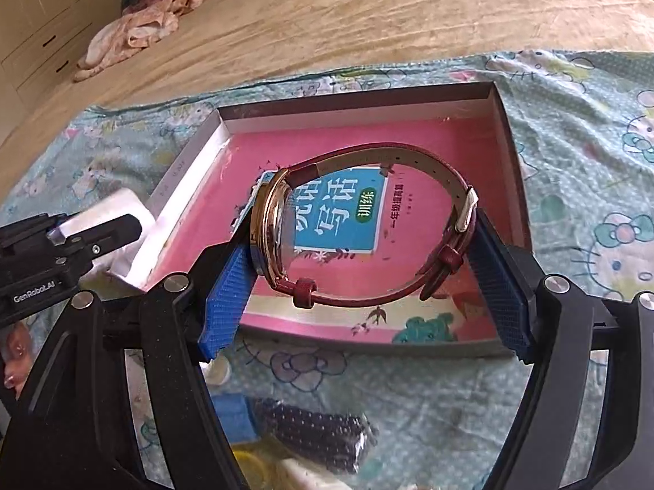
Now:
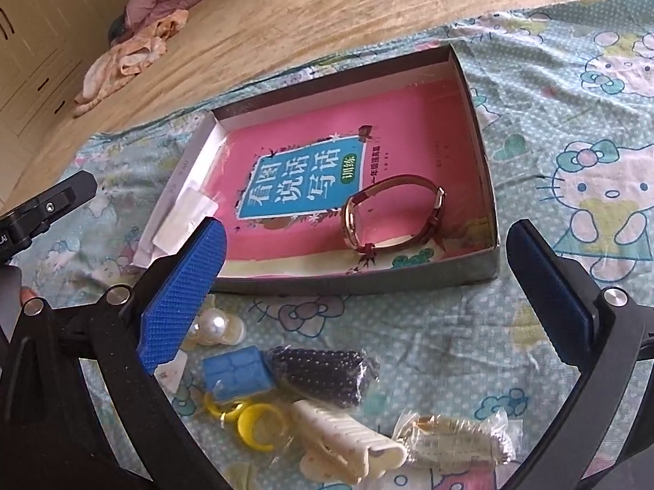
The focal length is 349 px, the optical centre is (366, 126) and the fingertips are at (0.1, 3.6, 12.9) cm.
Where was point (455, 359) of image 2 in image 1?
[462, 434]
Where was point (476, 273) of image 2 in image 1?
[497, 349]
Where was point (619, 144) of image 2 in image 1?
out of view
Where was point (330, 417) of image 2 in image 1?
[321, 481]
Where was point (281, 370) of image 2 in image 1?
[270, 425]
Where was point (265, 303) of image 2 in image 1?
[256, 347]
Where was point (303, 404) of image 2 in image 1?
[292, 463]
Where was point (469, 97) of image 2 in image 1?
[512, 146]
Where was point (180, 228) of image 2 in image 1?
[167, 236]
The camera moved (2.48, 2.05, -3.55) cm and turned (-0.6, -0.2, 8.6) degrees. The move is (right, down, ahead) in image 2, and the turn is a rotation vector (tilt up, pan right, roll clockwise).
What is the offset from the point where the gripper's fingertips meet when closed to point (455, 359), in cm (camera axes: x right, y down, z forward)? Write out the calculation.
Match in image 1: (462, 434)
Lens distortion: too large to triangulate
Estimated depth ~ 16.3 cm
Right of the camera ~ 5.1 cm
Down from the camera ~ 13.4 cm
From the fingertips = (right, down, depth) - fingertips = (5.1, 13.4, 16.3) - (0.1, 3.6, 12.9) = (5.0, 9.8, 3.4) cm
If I closed now, would that point be between the fingertips? no
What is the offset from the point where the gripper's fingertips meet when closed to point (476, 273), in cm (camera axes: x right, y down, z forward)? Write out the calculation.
Match in image 1: (497, 349)
Lens distortion: too large to triangulate
Estimated depth ~ 18.4 cm
Right of the camera ~ 6.4 cm
Down from the camera ~ 8.6 cm
From the fingertips = (right, down, depth) - fingertips = (6.4, 8.6, 18.4) - (0.1, 3.6, 12.9) = (6.3, 5.0, 5.5) cm
If I closed now, would that point be between the fingertips? no
